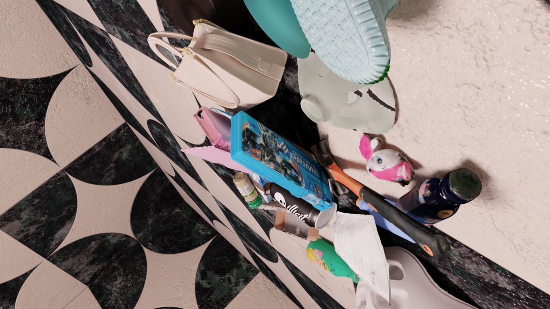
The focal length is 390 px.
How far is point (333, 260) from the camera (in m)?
1.015
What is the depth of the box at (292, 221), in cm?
106.9
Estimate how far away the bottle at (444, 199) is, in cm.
52.8
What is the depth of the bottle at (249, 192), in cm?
106.1
